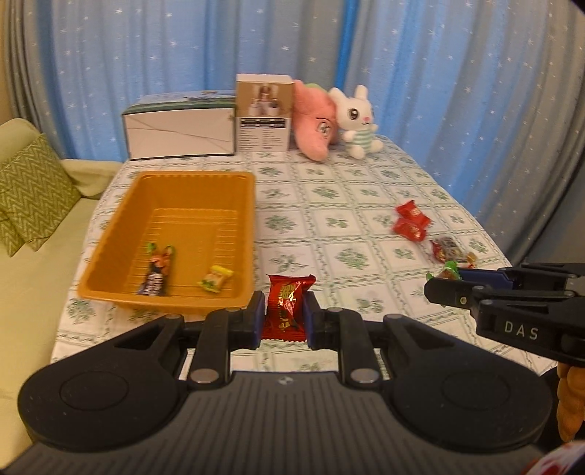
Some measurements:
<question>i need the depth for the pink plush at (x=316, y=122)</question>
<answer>Around 64.2 centimeters.</answer>
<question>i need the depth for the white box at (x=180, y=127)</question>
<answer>Around 55.9 centimeters.</answer>
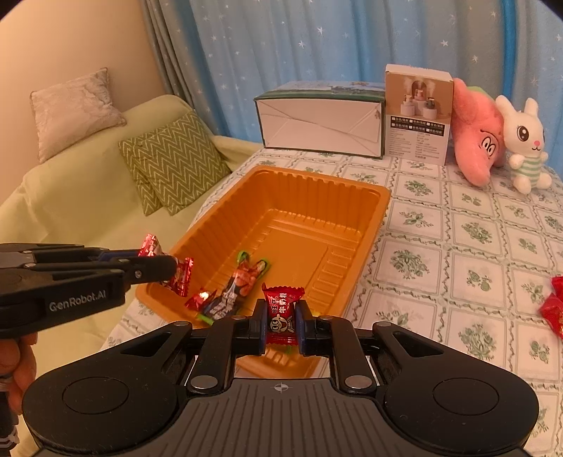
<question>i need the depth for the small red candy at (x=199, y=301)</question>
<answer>Around 29.3 centimeters.</answer>
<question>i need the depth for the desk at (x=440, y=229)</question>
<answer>Around 33.2 centimeters.</answer>
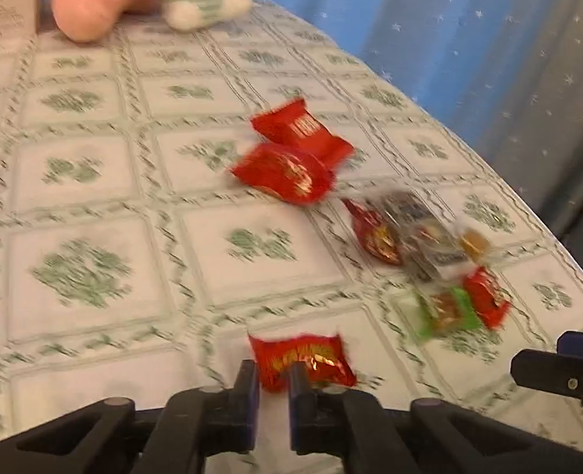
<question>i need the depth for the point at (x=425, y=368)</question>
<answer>Around 21.1 centimeters.</answer>
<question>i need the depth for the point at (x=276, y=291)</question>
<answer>Around 22.5 centimeters.</answer>
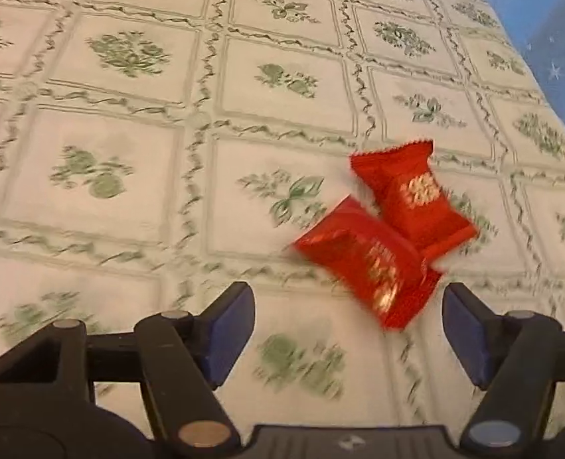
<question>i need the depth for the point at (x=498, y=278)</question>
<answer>Around 25.8 centimeters.</answer>
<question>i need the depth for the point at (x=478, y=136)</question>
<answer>Around 32.0 centimeters.</answer>
